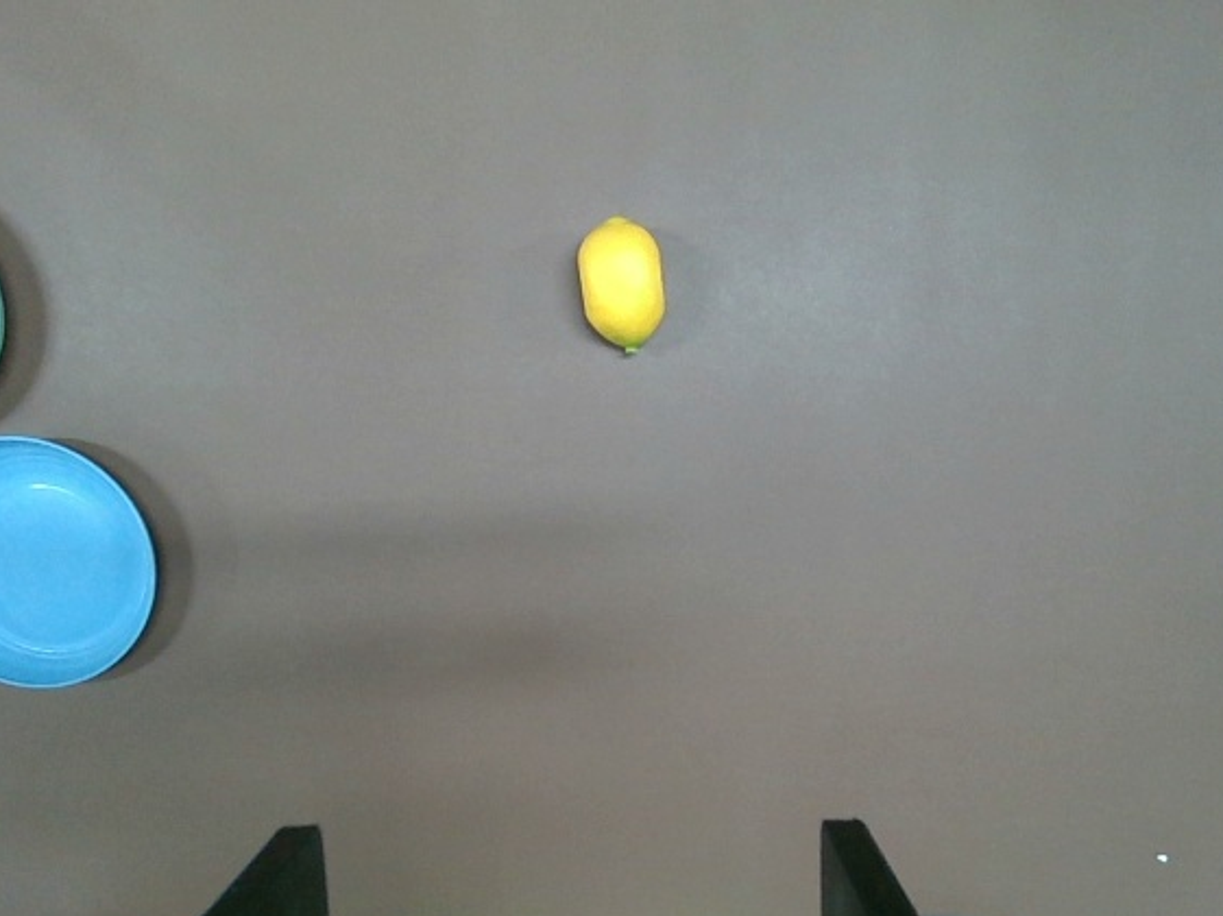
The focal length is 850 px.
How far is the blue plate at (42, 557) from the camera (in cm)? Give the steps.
Physical size ≈ 19.4 cm
Opposite edges: (42, 441), (42, 685)
Size in pixels = 685 − 441 = 244 px
Depth = focal length × physical size / size in pixels = 850 × 19.4 / 244 = 67.6 cm
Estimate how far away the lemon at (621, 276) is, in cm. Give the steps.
Physical size ≈ 9.5 cm
Opposite edges: (613, 217), (632, 353)
Size in pixels = √((632 − 613)² + (353 − 217)²) = 137 px
Depth = focal length × physical size / size in pixels = 850 × 9.5 / 137 = 58.9 cm
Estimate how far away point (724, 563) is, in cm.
66.3
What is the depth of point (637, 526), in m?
0.659
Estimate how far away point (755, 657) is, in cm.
67.4
